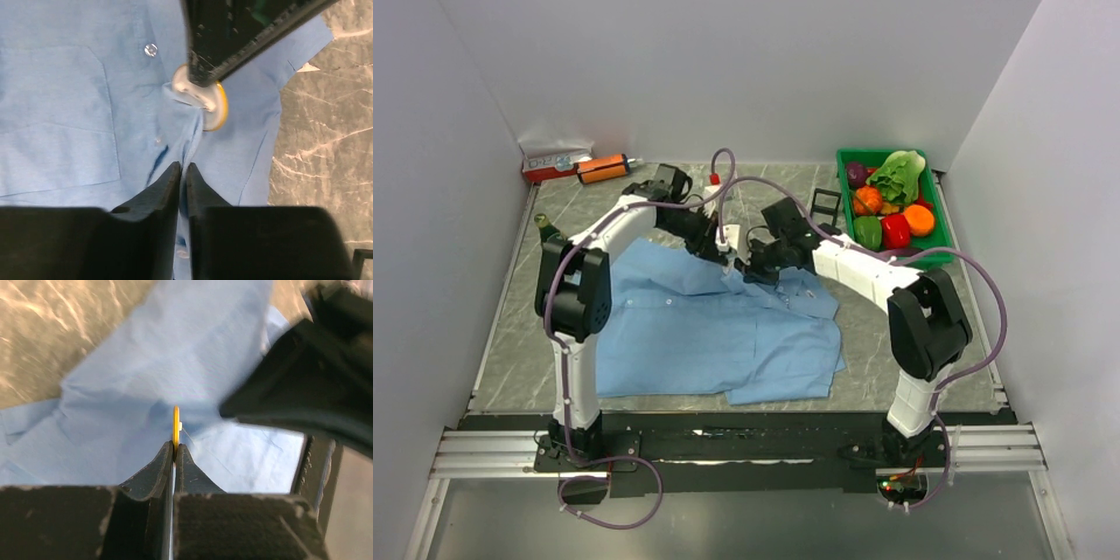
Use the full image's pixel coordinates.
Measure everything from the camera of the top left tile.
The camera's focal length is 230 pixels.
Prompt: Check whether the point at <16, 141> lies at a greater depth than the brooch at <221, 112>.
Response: Yes

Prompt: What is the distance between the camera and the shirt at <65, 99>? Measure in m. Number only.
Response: 0.208

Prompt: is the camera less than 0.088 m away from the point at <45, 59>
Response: No

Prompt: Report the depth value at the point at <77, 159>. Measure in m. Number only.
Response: 0.208

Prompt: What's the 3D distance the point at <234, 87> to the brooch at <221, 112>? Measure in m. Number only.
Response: 0.089

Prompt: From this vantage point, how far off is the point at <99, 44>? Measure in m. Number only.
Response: 0.212

